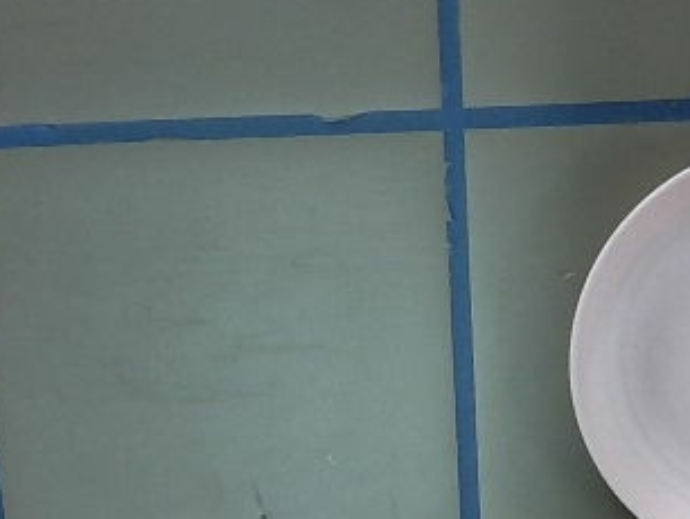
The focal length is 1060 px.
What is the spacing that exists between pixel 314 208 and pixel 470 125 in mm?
82

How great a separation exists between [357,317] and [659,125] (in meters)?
0.165

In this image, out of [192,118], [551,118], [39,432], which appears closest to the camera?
[551,118]

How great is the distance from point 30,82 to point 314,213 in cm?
14.4

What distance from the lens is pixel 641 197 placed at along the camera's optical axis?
1.537ft

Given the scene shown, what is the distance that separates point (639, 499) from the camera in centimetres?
45.8

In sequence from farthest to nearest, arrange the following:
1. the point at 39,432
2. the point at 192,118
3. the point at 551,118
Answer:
the point at 39,432, the point at 192,118, the point at 551,118

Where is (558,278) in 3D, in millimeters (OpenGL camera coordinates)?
(98, -9, -480)

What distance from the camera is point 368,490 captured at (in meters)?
0.509

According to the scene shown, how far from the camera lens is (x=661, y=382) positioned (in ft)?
1.537

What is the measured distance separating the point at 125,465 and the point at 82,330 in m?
0.069

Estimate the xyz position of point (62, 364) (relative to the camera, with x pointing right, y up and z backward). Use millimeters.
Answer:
(-135, -51, -531)

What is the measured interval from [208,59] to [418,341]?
0.526 feet

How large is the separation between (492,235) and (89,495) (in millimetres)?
238

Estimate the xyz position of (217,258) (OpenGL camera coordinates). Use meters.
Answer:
(-0.059, 0.000, -0.510)

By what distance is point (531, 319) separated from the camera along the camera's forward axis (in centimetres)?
48.4

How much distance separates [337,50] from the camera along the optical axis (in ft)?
1.599

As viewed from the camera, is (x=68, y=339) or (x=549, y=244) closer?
(x=549, y=244)

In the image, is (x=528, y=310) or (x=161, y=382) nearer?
(x=528, y=310)

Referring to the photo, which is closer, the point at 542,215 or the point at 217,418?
the point at 542,215

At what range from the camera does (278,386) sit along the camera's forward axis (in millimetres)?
512

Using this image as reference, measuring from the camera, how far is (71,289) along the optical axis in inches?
20.68

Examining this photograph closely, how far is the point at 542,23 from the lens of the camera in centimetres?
46.8
